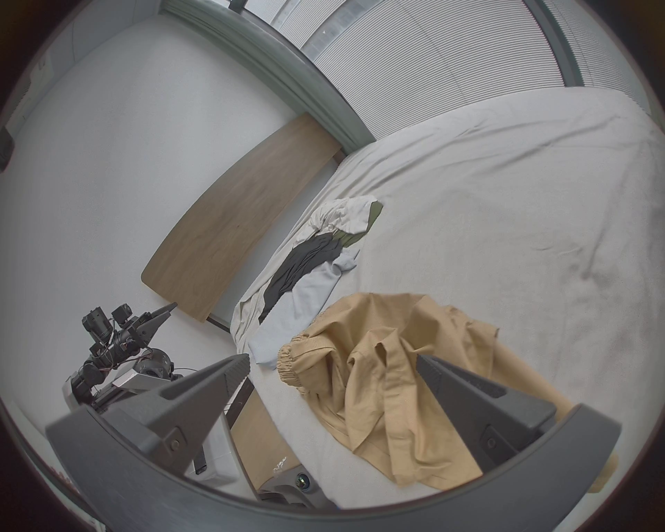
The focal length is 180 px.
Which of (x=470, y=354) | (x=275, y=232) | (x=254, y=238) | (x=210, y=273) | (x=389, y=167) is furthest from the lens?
(x=275, y=232)

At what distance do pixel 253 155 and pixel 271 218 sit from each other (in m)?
0.402

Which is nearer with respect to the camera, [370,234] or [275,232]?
[370,234]

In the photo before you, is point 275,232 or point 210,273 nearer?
point 210,273

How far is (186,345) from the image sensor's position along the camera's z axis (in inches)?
30.01

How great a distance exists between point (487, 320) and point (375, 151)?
103.0cm

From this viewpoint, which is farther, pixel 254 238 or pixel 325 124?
pixel 325 124

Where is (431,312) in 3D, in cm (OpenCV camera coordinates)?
(10.7, 4.9, 17.5)

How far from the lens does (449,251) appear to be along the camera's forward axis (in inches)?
11.01

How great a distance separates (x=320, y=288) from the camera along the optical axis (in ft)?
1.489

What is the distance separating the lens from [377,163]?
2.468 ft

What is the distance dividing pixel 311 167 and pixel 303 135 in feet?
0.840

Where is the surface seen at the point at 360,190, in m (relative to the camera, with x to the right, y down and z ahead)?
(0.113, -0.303, 0.679)

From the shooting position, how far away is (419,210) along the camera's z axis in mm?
392

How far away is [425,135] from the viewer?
2.053ft

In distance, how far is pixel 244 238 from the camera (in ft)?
2.891

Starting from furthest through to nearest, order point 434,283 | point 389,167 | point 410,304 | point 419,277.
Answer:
point 389,167
point 419,277
point 434,283
point 410,304

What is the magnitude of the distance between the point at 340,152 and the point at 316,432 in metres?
1.566

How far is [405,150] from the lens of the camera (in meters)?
0.647

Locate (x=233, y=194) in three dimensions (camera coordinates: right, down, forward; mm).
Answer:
(-524, -383, 843)

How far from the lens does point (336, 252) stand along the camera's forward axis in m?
0.490

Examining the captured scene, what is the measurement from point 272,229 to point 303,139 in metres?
0.674

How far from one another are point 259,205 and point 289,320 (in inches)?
28.75
